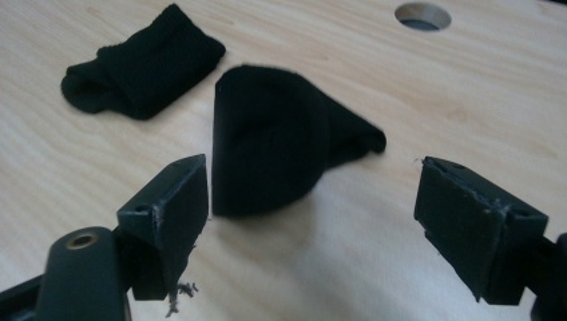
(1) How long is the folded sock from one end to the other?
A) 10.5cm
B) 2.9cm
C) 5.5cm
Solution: A
